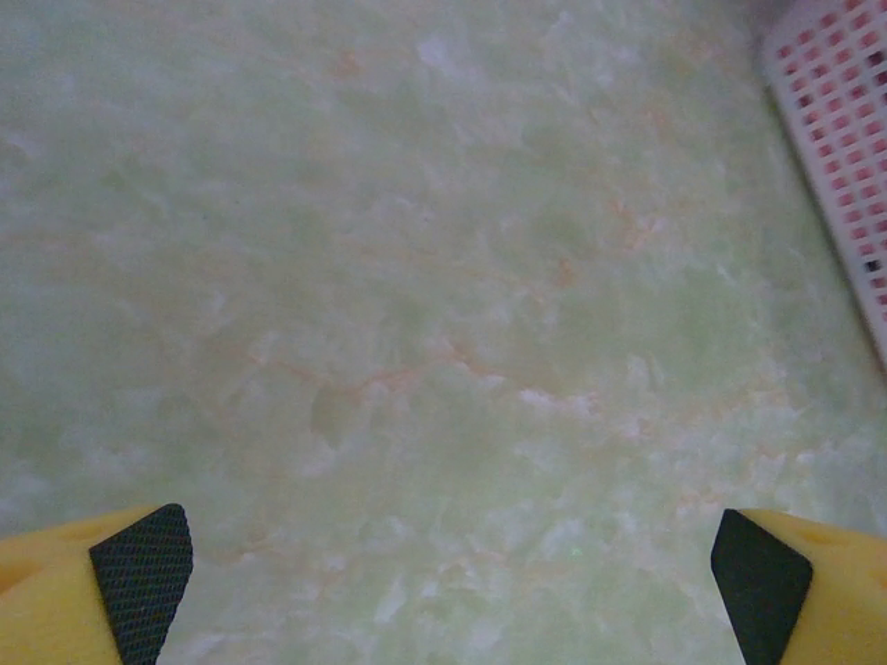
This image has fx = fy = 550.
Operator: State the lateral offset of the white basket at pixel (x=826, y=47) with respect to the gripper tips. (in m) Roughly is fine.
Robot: right 0.21
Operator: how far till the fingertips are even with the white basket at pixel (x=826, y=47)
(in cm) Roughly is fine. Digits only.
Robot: 29
